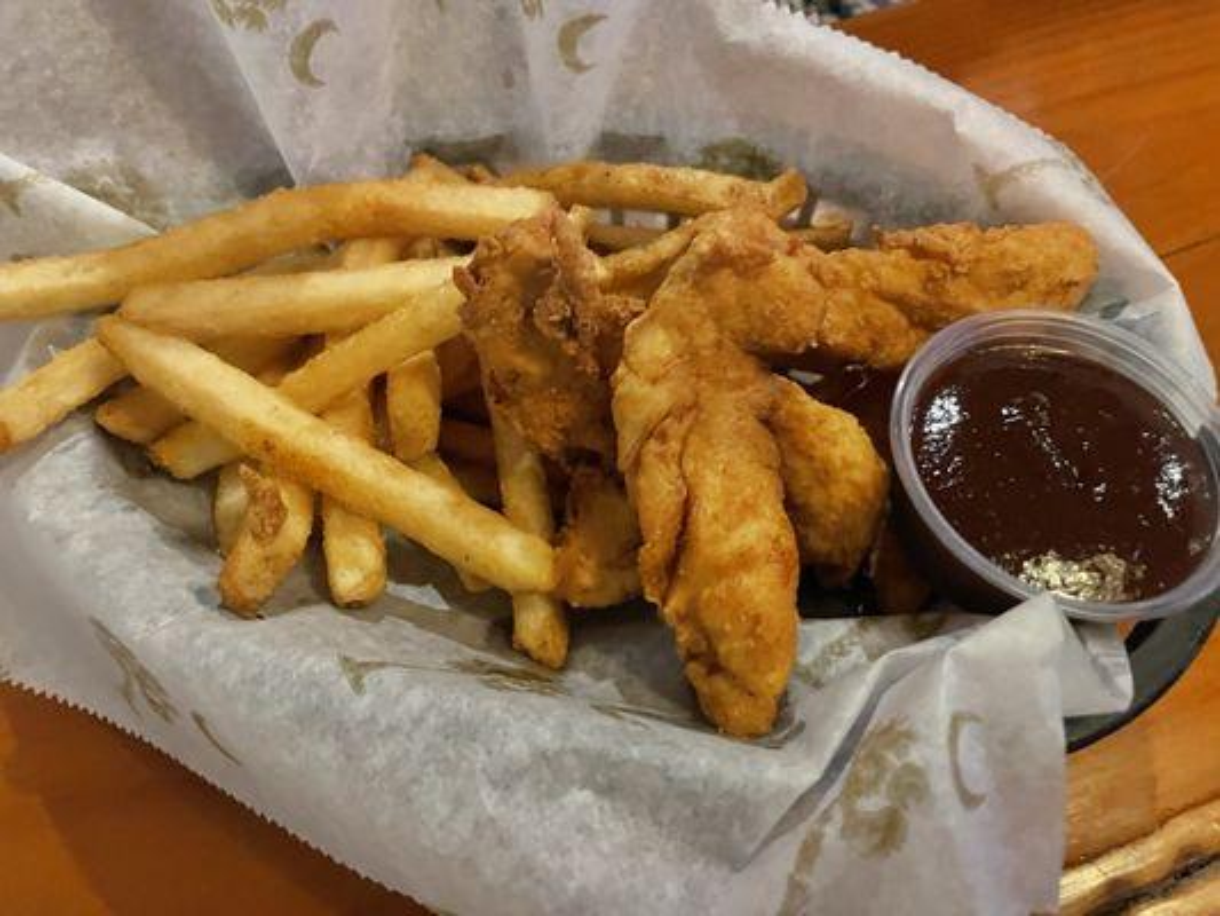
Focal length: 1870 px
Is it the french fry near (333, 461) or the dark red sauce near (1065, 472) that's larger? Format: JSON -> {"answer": "french fry"}
